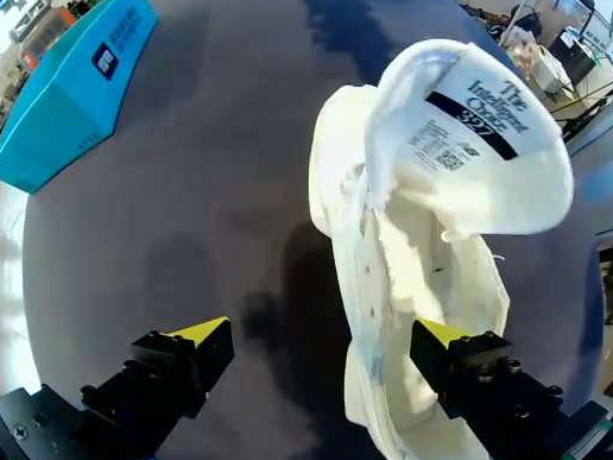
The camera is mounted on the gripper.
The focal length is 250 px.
Q1. What margin of depth does the spot at pixel column 501, row 245 have over the tongue seen at column 480, row 138?
A: 3.3 inches B: 2.2 inches C: 1.4 inches D: 4.9 inches
A1. D: 4.9 inches

Q2. What margin of depth does the spot at pixel column 345, row 84 have over the spot at pixel column 295, row 359?
A: 1.1 inches B: 2.1 inches
A2. B: 2.1 inches

Q3. What margin of depth does the spot at pixel column 406, row 26 have over the spot at pixel column 152, row 264?
A: 1.2 inches B: 2.0 inches
A3. B: 2.0 inches

